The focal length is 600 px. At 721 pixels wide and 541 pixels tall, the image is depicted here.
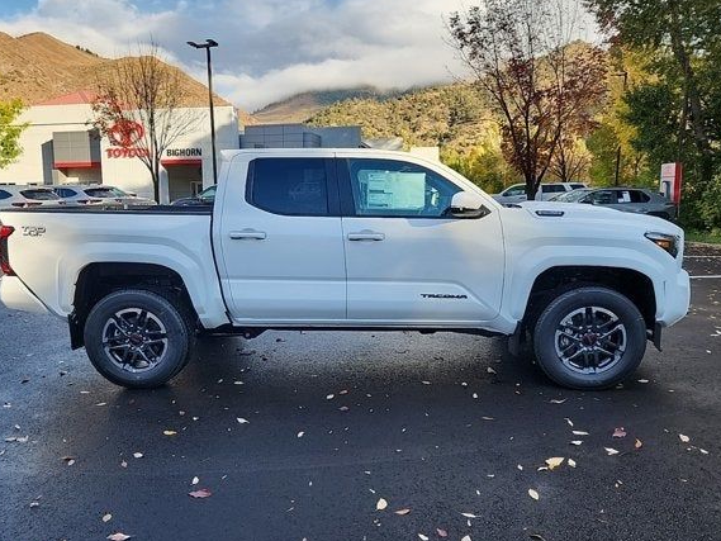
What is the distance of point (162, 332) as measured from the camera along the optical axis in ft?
16.0

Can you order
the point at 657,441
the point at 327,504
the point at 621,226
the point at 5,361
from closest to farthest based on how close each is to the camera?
the point at 327,504 → the point at 657,441 → the point at 621,226 → the point at 5,361

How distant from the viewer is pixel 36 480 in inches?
136

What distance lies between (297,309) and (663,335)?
4.22m

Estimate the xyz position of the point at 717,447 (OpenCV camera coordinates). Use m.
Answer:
(2.27, 1.13, 3.82)

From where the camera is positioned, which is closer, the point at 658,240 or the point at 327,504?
the point at 327,504

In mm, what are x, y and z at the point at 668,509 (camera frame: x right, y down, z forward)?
(1593, 1240, 3105)

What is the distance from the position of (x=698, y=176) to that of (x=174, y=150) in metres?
28.8

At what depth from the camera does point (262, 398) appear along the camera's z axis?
187 inches

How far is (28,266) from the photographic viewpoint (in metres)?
4.81

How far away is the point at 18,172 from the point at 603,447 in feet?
146

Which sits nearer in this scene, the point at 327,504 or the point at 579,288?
the point at 327,504

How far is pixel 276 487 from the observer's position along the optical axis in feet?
11.0

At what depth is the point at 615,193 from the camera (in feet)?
61.5

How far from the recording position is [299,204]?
4793 millimetres

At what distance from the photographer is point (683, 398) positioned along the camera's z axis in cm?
468

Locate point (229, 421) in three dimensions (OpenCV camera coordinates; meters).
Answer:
(-0.95, 1.09, 4.31)

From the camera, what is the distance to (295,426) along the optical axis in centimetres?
421

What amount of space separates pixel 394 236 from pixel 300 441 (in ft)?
5.61

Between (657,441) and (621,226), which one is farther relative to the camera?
(621,226)

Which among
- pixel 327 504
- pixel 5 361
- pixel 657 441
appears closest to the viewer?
pixel 327 504

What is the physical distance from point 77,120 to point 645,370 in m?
41.7

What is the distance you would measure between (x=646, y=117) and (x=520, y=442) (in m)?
18.8
